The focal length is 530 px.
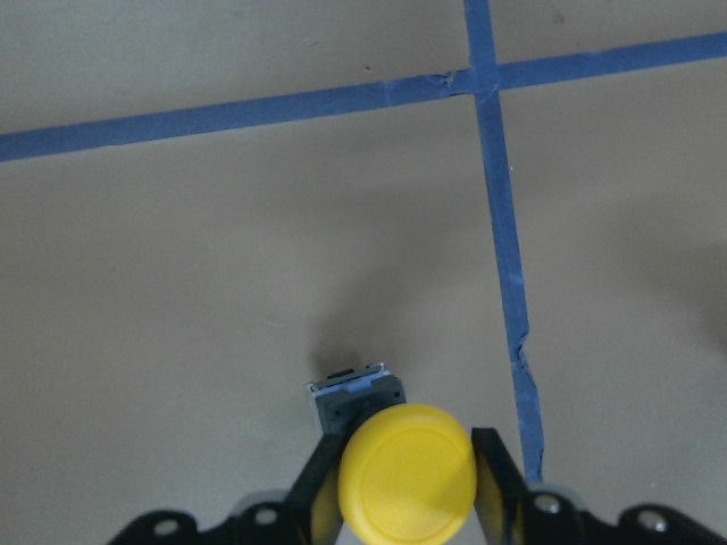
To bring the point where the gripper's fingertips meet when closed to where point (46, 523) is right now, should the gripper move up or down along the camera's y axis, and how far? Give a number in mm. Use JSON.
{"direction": "down", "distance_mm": 45}

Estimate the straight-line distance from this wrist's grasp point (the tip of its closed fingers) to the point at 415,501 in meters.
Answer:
0.022

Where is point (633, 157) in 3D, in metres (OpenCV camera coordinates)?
(0.109, -0.047, 0.215)

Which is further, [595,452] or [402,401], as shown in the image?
[595,452]

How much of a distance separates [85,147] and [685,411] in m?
0.268

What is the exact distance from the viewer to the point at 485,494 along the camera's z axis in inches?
5.45

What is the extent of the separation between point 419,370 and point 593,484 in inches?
3.62

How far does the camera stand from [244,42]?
201 mm

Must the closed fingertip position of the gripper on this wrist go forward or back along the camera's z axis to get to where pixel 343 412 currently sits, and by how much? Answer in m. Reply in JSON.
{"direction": "forward", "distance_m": 0.020}

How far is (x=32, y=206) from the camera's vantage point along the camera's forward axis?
202 millimetres

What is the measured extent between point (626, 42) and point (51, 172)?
0.757ft

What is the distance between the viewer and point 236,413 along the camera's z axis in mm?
214

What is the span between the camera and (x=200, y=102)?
202 mm

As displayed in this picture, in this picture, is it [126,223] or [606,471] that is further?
[606,471]

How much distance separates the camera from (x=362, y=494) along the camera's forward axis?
0.138 metres

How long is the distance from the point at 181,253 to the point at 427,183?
10.1cm

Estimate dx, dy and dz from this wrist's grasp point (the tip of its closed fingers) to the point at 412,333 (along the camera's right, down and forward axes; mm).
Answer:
(7, -33, 56)

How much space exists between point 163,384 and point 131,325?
0.087ft

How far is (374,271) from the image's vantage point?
0.213 m

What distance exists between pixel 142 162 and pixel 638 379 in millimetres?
221

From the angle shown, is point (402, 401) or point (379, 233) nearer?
point (402, 401)

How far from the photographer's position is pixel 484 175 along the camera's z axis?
8.35 inches

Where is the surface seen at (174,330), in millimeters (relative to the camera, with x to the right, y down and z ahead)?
(-76, 23, 209)

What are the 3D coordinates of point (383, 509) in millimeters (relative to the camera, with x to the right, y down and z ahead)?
(5, 62, 138)

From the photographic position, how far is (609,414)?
0.737 ft
